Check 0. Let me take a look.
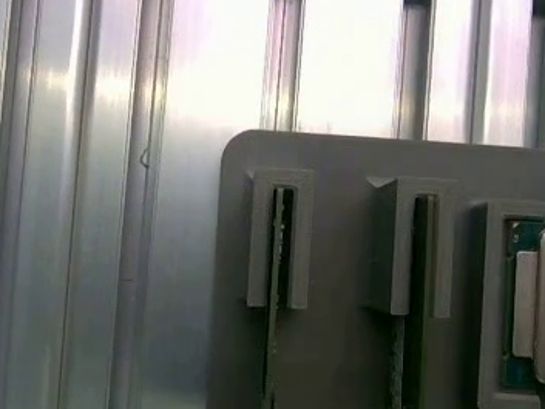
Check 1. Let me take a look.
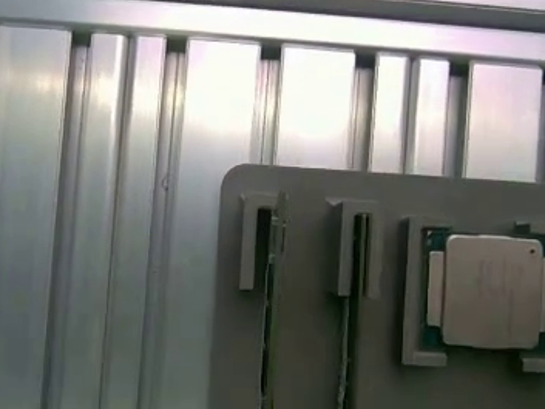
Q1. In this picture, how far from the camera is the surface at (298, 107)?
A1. about 25.8 centimetres

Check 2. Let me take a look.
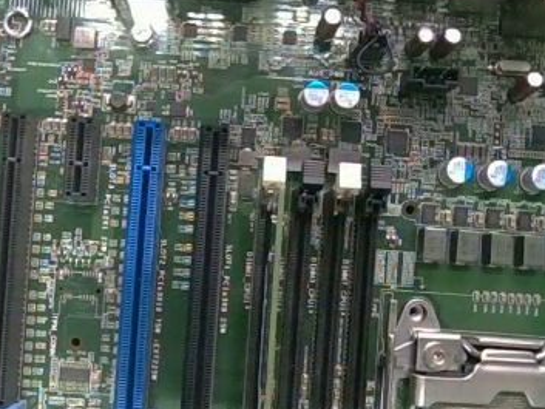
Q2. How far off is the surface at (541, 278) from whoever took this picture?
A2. about 19.7 centimetres

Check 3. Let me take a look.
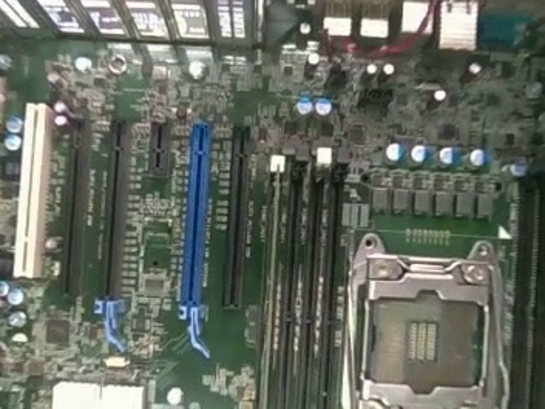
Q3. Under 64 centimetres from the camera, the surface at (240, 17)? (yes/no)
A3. yes

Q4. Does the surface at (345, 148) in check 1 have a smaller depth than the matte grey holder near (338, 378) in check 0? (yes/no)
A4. no

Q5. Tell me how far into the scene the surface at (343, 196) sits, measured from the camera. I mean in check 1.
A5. about 25.0 centimetres

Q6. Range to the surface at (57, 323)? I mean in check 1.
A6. about 24.3 centimetres

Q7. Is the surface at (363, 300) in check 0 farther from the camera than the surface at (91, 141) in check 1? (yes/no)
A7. no

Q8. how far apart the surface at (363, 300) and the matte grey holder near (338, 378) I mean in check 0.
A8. about 2.4 centimetres

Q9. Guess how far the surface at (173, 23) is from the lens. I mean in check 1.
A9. about 25.8 centimetres

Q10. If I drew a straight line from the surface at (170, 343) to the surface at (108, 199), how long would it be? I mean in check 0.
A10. about 4.7 centimetres

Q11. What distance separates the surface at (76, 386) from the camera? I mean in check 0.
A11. about 17.4 centimetres

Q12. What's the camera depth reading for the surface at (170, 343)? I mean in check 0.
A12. about 17.5 centimetres

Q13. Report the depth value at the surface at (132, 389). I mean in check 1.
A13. about 24.2 centimetres

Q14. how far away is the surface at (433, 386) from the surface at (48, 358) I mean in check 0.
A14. about 11.3 centimetres

